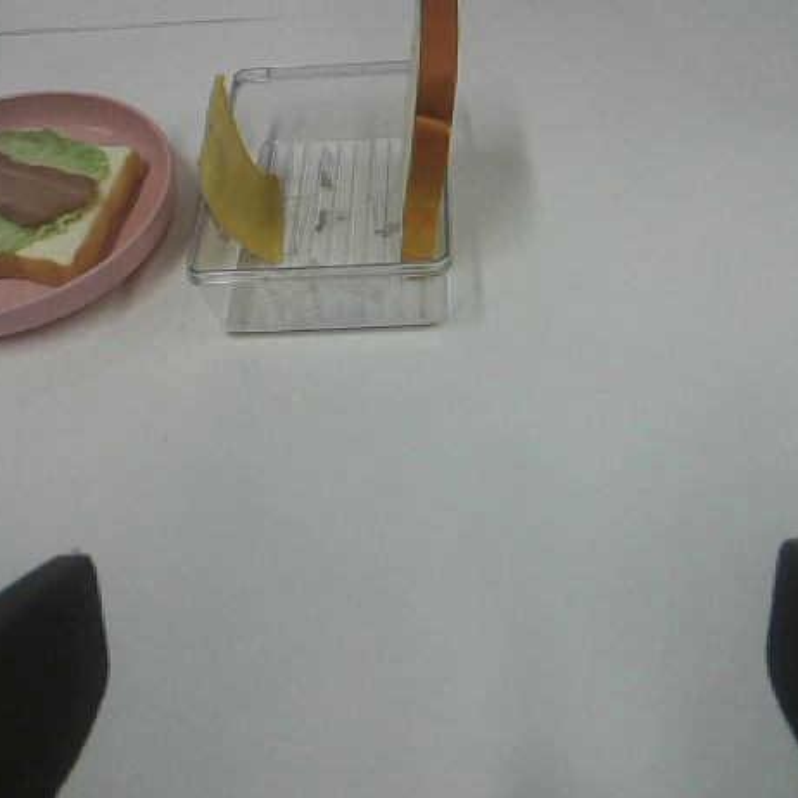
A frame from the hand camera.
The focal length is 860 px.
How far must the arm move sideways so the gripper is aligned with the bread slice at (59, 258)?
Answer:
Left 19.6 cm.
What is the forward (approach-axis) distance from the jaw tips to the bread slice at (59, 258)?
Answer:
Approximately 37.3 cm.
